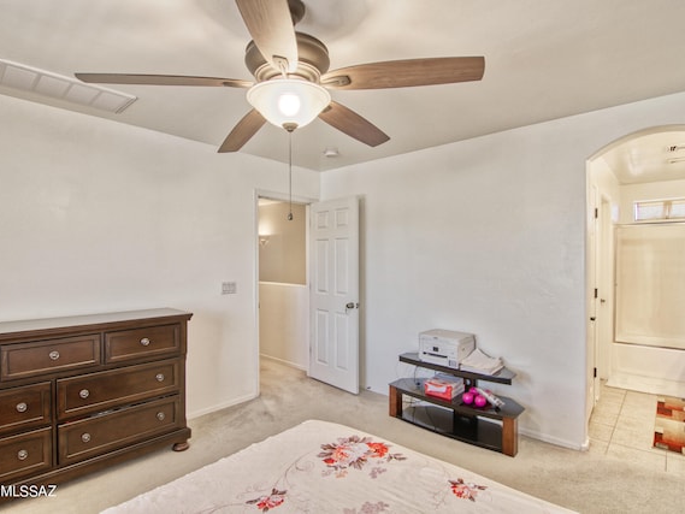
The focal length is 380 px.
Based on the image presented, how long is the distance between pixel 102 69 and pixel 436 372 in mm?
3334

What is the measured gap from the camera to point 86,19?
1.62 meters

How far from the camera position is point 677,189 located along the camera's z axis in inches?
186

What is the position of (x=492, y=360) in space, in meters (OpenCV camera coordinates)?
(1.20, 0.83, 3.05)

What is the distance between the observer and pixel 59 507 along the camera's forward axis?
2.09 meters

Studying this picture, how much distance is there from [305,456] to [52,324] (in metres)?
1.85

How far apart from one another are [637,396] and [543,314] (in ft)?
6.73

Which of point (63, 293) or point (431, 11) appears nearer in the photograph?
point (431, 11)

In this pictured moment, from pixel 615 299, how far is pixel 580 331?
2.78 m

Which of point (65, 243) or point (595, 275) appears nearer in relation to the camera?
point (65, 243)

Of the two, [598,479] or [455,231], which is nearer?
[598,479]

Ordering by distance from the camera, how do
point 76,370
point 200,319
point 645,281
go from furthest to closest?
point 645,281, point 200,319, point 76,370

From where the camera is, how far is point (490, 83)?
7.38 feet

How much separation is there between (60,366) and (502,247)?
10.5ft

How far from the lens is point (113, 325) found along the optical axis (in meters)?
2.42

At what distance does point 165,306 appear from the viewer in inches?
124

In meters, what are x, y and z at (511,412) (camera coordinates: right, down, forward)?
(1.22, 1.13, 2.77)

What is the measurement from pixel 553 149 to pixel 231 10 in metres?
2.43

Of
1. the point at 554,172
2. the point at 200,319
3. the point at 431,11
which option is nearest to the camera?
the point at 431,11

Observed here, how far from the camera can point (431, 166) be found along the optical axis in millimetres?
3566

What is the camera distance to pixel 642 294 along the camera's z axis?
5.00 m

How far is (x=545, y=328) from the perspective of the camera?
115 inches

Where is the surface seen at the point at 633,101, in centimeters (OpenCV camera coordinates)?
(192, -102, 252)
